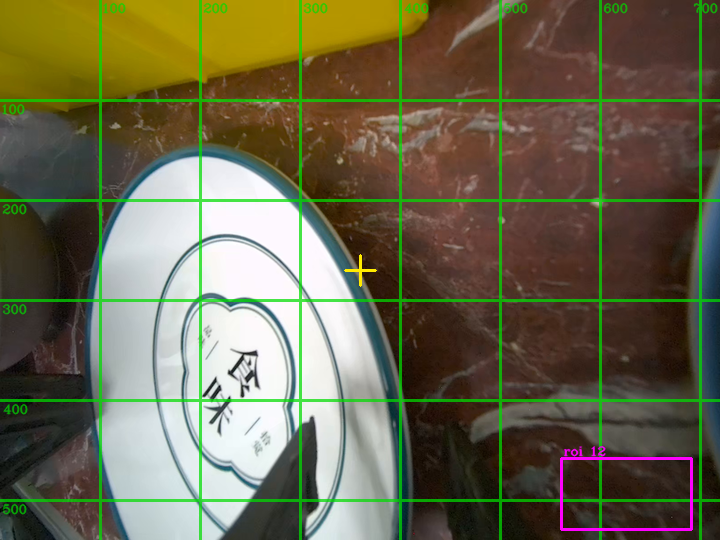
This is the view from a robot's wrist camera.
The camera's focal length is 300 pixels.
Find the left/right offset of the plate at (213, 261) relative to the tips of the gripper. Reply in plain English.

7.5 centimetres left to line up with the plate at (213, 261).

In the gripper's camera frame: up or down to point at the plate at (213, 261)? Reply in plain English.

Shift up.

